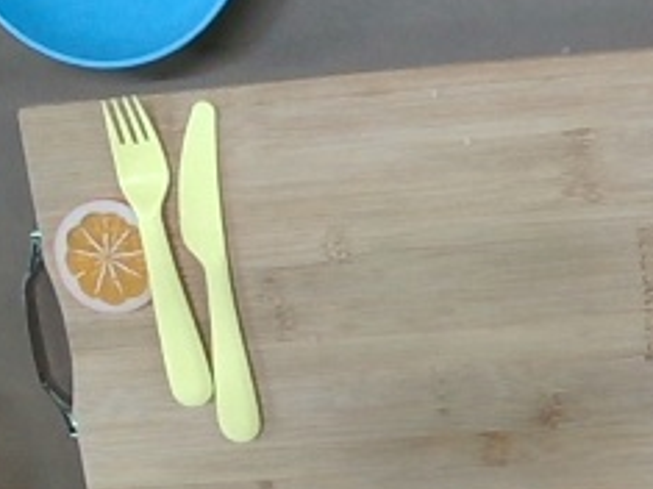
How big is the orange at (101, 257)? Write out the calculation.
Actual size ≈ 5.5 cm
Edge pixels: (101, 201), (101, 309)
Size in the image = 309 − 201 = 108 px
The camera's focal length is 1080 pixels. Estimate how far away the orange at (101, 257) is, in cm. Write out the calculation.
Depth = focal length × actual size / size in the image = 1080 × 5.5 / 108 = 55.0 cm
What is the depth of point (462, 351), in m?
0.542
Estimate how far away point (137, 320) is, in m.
0.549
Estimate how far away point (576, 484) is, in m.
0.554
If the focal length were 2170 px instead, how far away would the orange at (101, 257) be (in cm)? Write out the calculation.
Depth = focal length × actual size / size in the image = 2170 × 5.5 / 108 = 110.5 cm
